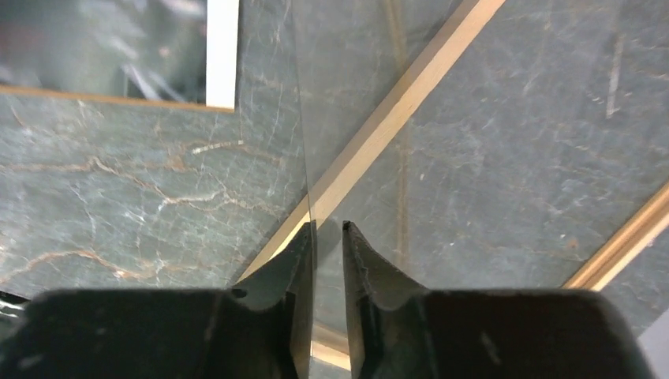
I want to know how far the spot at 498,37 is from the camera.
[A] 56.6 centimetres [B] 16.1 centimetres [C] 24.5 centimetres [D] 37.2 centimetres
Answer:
C
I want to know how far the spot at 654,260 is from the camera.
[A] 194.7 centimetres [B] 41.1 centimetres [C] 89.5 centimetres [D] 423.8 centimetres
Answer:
B
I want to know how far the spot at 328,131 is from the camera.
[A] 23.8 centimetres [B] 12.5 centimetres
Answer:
A
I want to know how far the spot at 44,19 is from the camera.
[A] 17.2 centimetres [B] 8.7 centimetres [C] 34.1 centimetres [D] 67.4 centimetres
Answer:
A
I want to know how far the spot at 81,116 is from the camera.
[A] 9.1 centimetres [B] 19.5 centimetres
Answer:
B
